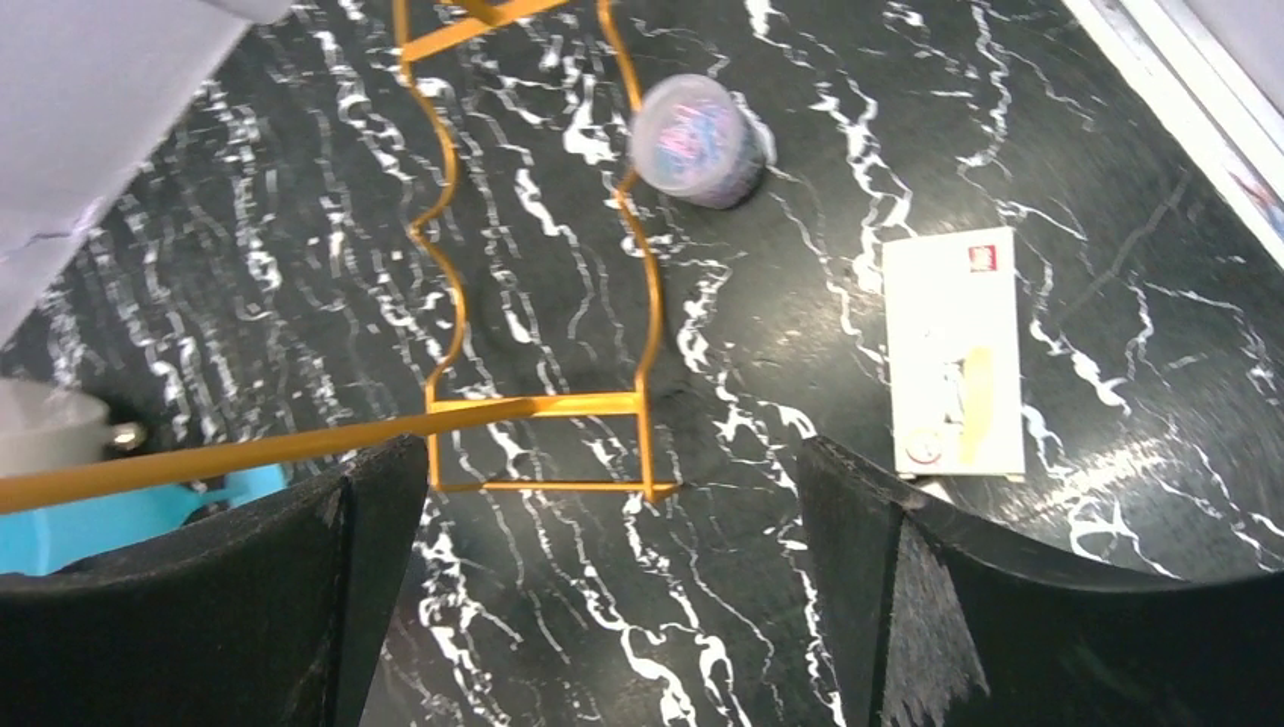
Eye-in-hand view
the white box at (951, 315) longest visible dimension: 0.110 meters
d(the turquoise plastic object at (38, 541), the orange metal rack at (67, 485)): 0.310 meters
